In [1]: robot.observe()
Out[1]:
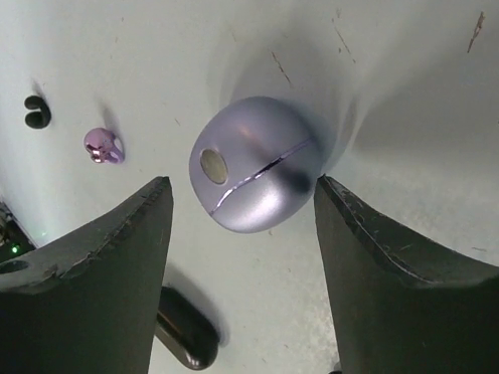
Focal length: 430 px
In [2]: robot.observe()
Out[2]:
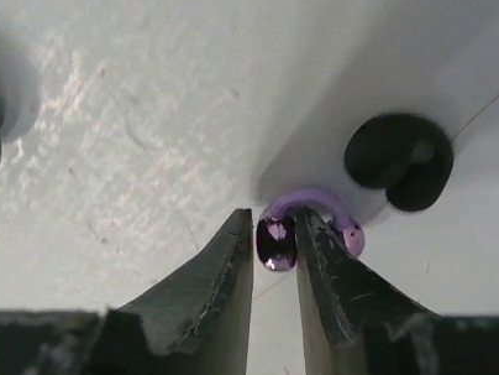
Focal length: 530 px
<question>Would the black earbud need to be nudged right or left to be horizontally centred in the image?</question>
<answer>left</answer>
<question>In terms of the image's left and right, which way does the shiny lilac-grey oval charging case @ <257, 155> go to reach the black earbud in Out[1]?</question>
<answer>left</answer>
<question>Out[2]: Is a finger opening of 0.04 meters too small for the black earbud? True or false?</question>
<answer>false</answer>
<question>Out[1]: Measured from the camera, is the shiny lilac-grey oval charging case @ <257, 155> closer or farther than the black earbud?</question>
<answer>closer</answer>
